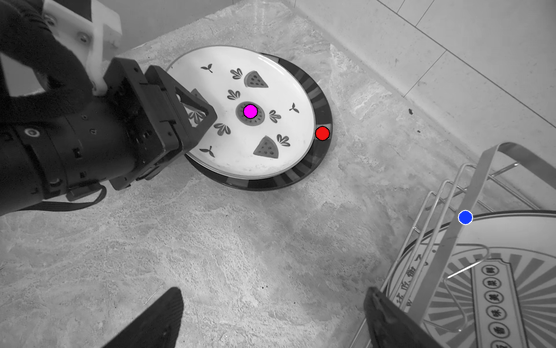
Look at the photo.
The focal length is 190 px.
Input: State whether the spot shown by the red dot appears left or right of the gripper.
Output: right
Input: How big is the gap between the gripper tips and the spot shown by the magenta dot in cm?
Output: 24.0 cm
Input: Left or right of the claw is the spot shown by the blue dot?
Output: right
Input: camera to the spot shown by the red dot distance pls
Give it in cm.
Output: 28.1 cm
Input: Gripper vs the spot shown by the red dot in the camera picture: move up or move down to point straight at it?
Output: up
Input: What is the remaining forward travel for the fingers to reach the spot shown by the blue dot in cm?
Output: 6.6 cm
